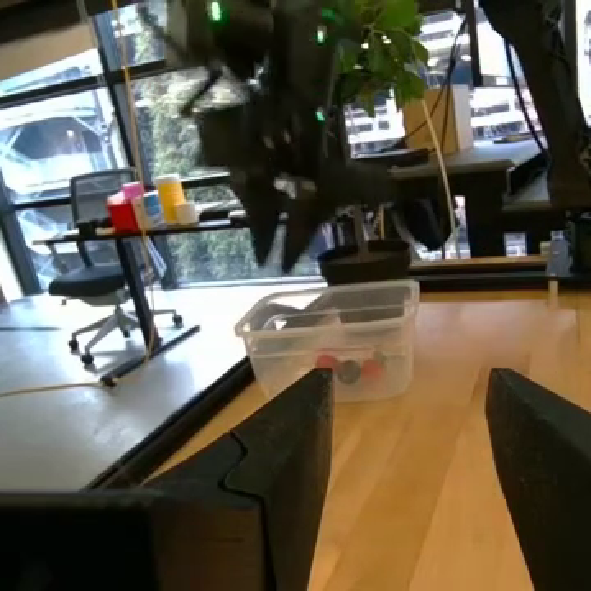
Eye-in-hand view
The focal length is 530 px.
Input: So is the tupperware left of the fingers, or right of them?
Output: Should be left.
